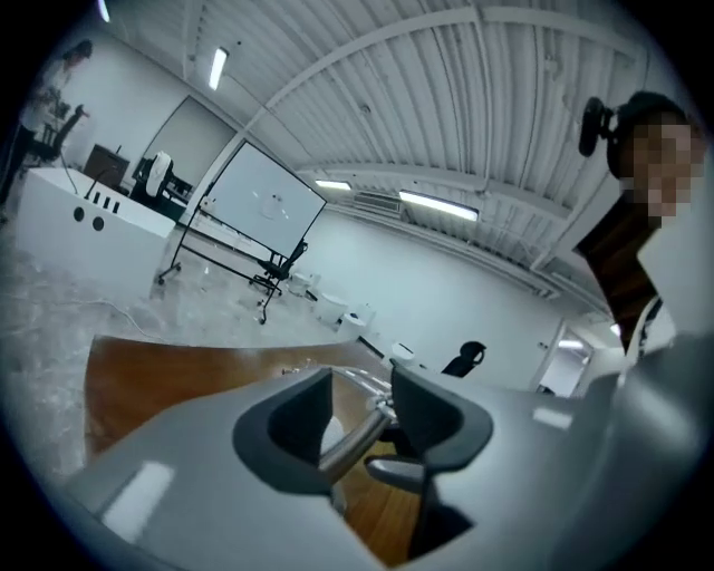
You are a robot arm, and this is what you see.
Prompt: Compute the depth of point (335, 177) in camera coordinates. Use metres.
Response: about 3.415 m

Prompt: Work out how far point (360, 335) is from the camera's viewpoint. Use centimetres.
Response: about 296.4 cm

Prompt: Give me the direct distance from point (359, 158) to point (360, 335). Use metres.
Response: about 3.131 m

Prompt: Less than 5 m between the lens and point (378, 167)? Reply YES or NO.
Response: YES

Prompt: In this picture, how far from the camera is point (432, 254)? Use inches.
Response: about 118.3 in

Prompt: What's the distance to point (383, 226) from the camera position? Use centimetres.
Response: about 363.5 cm

